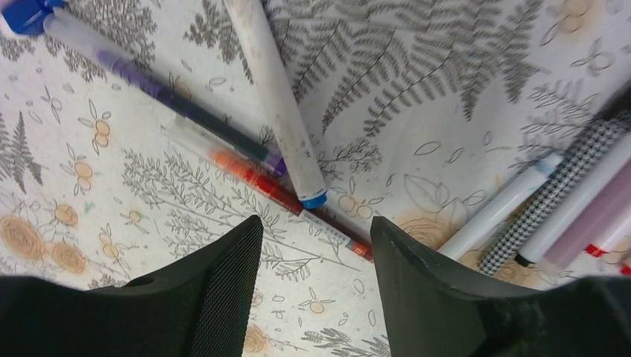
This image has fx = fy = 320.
What distance is the pink highlighter seen at column 599, row 230 from the camera at, in inches?
5.6 inches
Relative to the TCP, is the pink highlighter seen at column 599, row 230 off to the right? (yes/no)
yes
